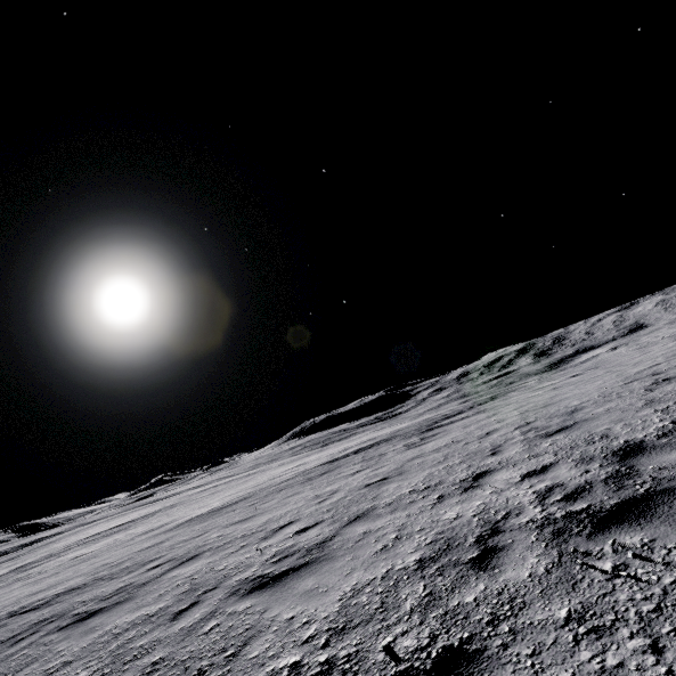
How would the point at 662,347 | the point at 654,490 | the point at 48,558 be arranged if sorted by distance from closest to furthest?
the point at 654,490 < the point at 662,347 < the point at 48,558

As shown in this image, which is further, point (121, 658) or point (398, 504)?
point (398, 504)

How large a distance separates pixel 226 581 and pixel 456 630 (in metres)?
4.06

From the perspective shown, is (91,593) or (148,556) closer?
(91,593)

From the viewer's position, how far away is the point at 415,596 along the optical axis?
3.21 metres

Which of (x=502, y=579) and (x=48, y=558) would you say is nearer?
(x=502, y=579)

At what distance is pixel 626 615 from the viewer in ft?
7.17

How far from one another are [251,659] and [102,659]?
2.59 metres

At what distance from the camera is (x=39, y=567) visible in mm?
18885

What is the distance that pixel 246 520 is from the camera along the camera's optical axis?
9801 mm

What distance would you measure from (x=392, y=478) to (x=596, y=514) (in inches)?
208

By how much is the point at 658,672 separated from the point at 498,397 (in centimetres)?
2150

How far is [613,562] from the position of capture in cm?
268

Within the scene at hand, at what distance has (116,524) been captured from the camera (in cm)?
2974

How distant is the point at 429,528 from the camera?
4577 millimetres

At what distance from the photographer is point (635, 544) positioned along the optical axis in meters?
2.79

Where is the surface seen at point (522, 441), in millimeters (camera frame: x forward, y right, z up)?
(7250, 3736, -2126)

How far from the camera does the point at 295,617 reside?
3.65 meters

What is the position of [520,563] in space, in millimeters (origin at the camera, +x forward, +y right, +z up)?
(3105, 1593, -1982)

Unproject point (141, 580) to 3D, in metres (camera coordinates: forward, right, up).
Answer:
(7.37, -3.98, -4.97)

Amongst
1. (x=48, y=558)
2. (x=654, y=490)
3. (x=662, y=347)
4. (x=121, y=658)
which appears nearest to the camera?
(x=654, y=490)

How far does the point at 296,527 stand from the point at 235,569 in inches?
59.1

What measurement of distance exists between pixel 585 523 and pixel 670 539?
704mm
